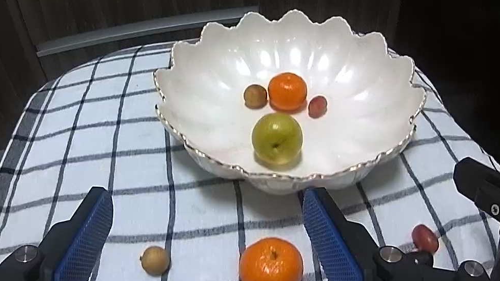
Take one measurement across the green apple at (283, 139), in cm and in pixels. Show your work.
Real size ≈ 4.7 cm
Endpoints: (252, 139), (302, 139)
Size in the image = 302 - 252 = 50 px
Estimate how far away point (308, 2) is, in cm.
74.3
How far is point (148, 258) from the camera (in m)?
0.222
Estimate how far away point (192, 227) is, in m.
0.261
